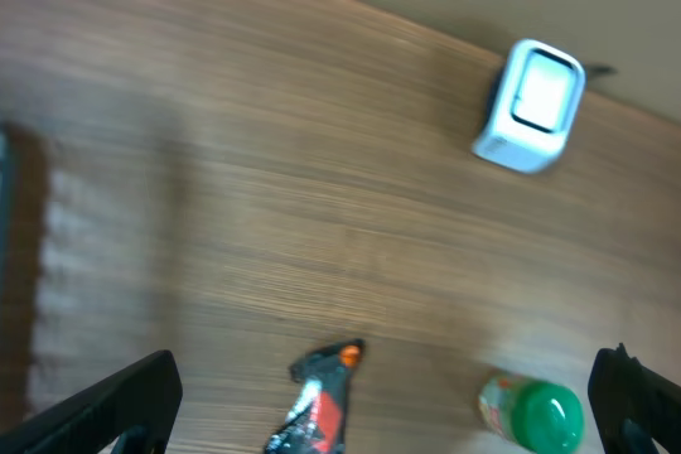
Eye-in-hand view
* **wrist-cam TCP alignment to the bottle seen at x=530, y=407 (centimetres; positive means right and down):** (+13, +23)
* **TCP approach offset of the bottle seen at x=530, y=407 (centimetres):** 19
